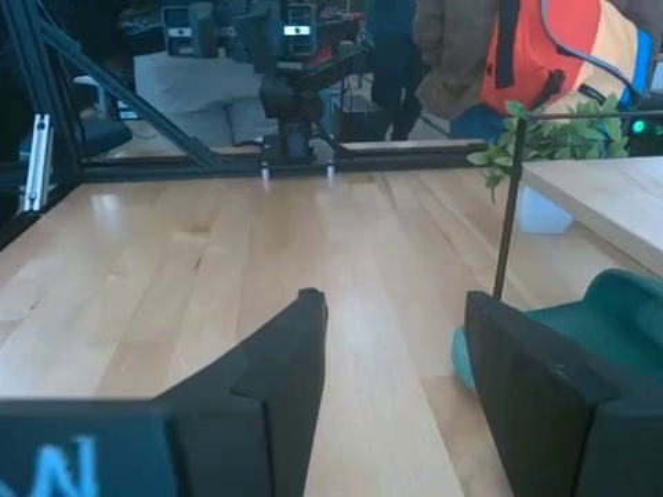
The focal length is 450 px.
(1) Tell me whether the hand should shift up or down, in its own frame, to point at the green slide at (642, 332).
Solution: Shift down.
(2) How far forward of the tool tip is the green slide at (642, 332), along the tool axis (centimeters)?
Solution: 19.7 cm in the pointing direction.
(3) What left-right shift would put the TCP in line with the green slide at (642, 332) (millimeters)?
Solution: Maybe 208 mm to the right.
